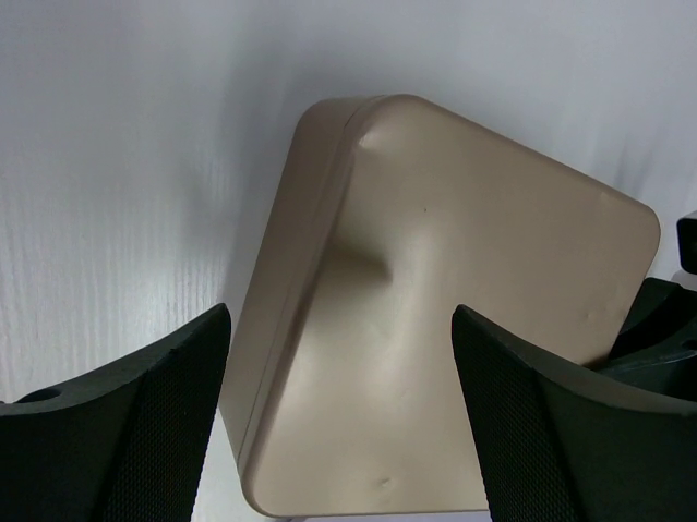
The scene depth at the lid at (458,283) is 17.9 cm.
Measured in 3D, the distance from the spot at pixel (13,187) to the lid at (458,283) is 17.9 cm.
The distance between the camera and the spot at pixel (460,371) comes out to 13.5 cm.
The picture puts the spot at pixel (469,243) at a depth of 17.5 cm.
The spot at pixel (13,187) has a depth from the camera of 16.3 cm.
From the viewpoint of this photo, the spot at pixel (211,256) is 20.3 cm away.
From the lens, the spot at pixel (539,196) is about 18.3 cm away.
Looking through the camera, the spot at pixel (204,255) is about 20.2 cm away.
